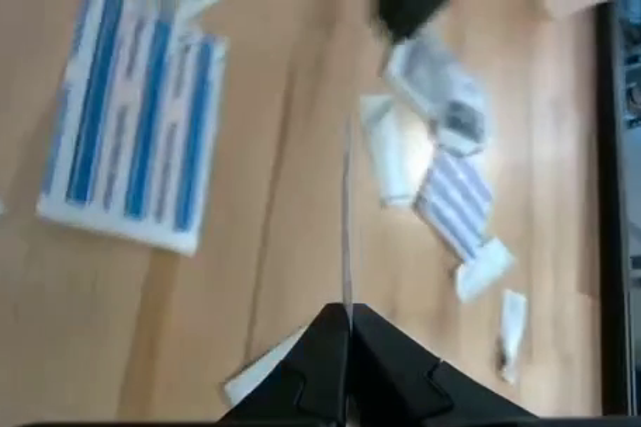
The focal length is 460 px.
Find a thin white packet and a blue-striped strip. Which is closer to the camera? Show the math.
Thin white packet: at (513, 299), depth ~ 31.2 cm
Blue-striped strip: at (189, 183), depth ~ 17.0 cm
Depths: 17.0 < 31.2
Answer: blue-striped strip
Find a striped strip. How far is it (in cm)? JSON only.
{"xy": [100, 69], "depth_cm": 15.4}
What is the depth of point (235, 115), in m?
0.187
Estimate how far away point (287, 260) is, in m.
0.195
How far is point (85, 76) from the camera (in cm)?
15.1
